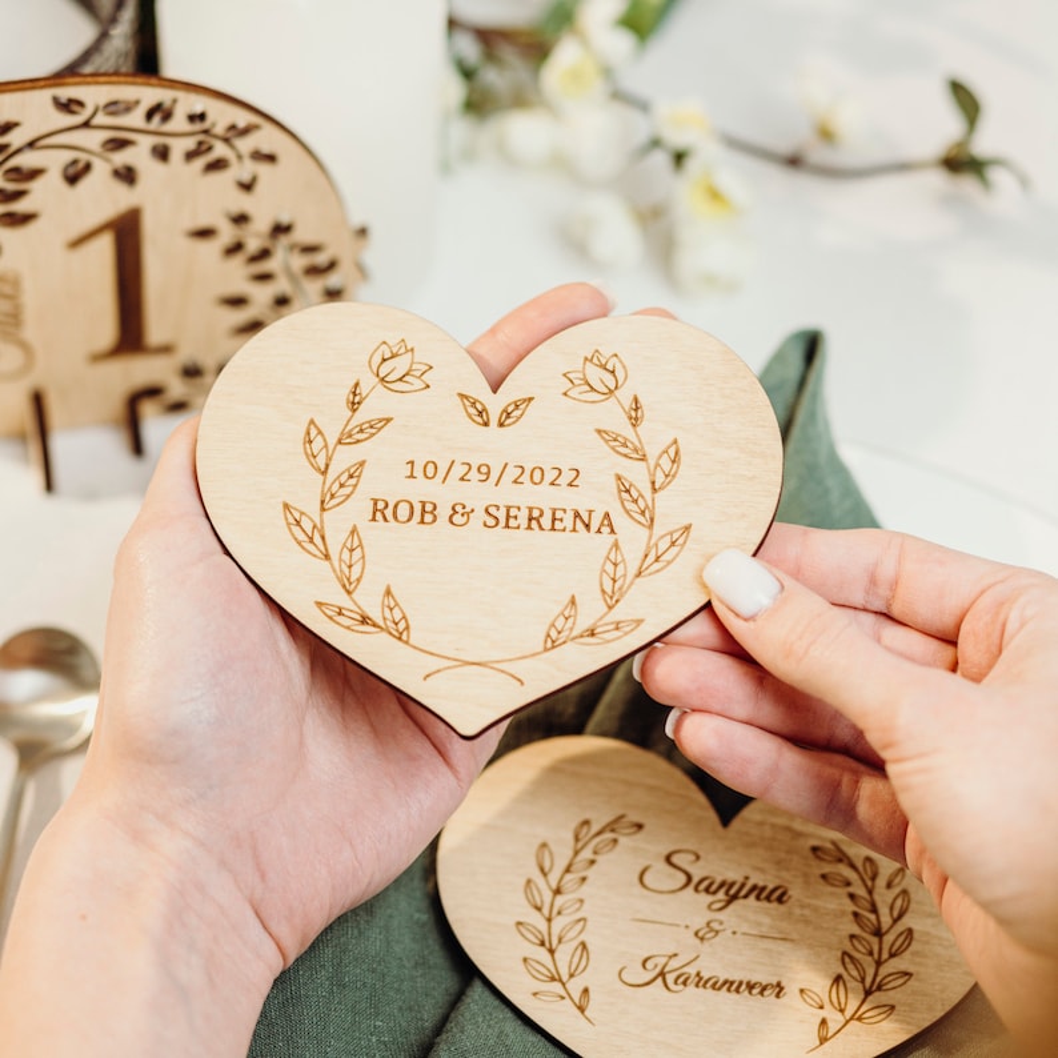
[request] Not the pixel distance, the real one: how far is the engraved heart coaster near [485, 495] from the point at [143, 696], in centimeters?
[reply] About 7.6 centimeters.
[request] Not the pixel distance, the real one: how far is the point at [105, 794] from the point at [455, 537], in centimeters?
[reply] About 8.3 centimeters.
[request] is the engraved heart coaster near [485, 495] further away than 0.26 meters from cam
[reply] Yep.
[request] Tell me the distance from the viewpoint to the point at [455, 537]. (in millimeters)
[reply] About 366 millimeters.
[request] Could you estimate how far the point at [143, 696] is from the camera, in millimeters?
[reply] About 353 millimeters.
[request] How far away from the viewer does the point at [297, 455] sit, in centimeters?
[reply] About 37.3 centimeters.
